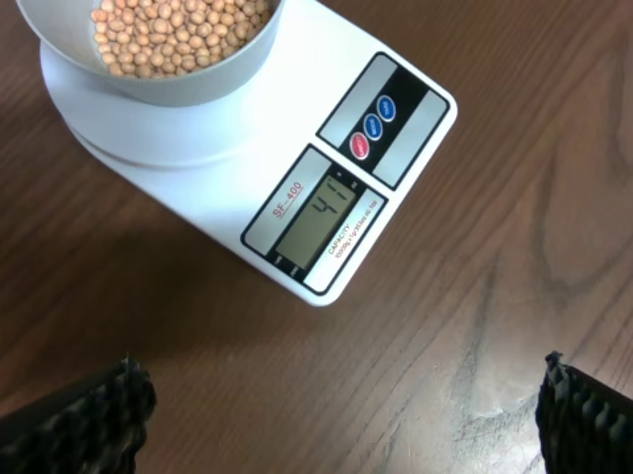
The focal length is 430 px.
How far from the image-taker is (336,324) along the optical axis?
0.793ft

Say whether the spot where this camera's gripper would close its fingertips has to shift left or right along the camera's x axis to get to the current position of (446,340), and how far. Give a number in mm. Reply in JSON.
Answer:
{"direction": "right", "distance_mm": 68}

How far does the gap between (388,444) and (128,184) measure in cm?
20.7

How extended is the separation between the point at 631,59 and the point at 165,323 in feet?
1.14

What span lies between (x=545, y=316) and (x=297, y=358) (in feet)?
0.48

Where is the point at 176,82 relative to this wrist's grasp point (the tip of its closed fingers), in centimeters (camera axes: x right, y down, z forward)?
(-6.5, -9.9, 8.9)

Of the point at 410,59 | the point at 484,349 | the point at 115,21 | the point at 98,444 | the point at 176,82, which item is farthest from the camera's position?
the point at 410,59

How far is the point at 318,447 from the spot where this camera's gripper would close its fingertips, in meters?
0.15

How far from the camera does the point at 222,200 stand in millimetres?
232

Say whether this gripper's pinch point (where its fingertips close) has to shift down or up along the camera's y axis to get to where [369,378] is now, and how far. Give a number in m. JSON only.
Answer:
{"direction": "down", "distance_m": 0.045}

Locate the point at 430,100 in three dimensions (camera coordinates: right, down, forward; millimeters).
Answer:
(69, -82, 251)

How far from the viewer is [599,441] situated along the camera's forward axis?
75 mm

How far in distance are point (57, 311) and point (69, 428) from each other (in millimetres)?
193

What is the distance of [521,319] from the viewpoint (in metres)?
0.24

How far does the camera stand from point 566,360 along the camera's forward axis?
0.24 meters

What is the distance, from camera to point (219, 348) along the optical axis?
0.783 ft

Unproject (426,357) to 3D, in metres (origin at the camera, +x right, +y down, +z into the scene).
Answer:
(0.063, 0.068, 0.238)

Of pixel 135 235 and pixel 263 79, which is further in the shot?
pixel 135 235

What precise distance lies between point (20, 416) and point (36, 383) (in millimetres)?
199

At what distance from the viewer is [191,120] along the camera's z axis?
223 mm

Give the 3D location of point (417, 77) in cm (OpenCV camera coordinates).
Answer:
(6.1, -9.6, 25.3)

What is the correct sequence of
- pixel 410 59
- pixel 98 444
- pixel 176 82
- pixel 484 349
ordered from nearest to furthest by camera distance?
pixel 98 444, pixel 176 82, pixel 484 349, pixel 410 59

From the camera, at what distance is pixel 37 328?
240 mm

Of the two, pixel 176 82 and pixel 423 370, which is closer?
pixel 176 82

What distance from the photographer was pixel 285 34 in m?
0.24

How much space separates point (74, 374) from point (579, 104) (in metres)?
0.34
